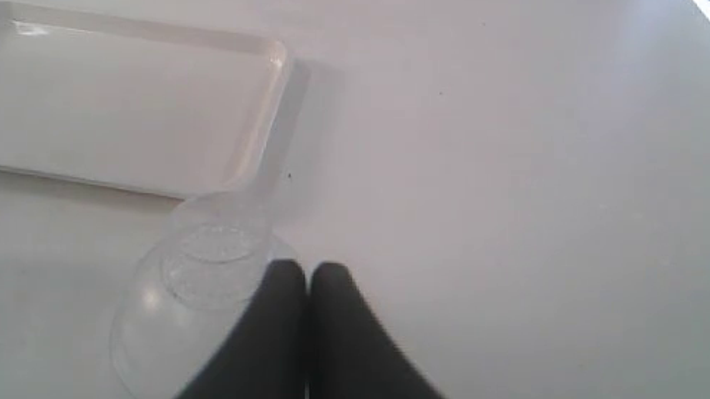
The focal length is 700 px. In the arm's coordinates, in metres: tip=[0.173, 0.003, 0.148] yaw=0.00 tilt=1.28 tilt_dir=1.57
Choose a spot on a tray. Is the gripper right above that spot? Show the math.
Tray: pixel (70, 96)
Where the gripper would land: below the picture
Offset right in the picture ≈ -0.147 m
Offset up in the picture ≈ 0.313 m
Picture right, in the arm's axes = (cos(yaw), sin(yaw)) = (cos(0.00), sin(0.00)) = (1.000, 0.000)
Picture up, in the arm's axes = (-sin(yaw), cos(yaw)) = (0.000, 1.000)
Move = offset right · picture right + offset up · picture up = -0.147 · (1.000, 0.000) + 0.313 · (0.000, 1.000) = (-0.147, 0.313) m
New position = tip + move = (0.173, 0.003) + (-0.147, 0.313) = (0.026, 0.316) m
Distance to move = √((-0.147)² + 0.313²) = 0.346 m
Lined up (within 0.02 m)? 0.346 ≥ 0.02, so no
